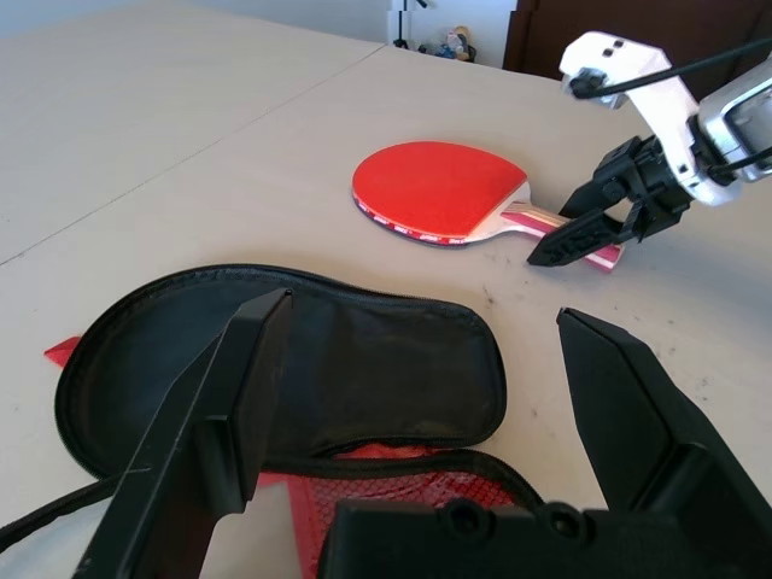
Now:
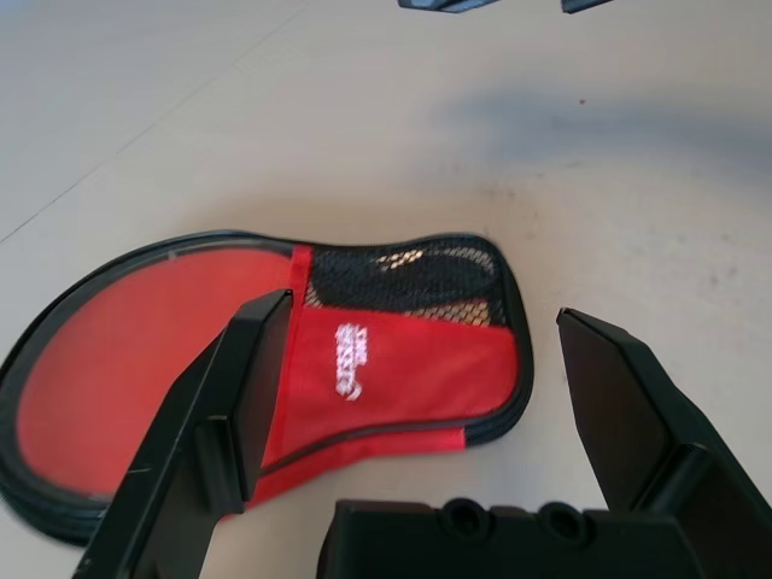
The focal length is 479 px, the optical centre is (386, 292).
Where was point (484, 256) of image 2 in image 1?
[476, 311]
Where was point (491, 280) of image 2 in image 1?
[480, 332]
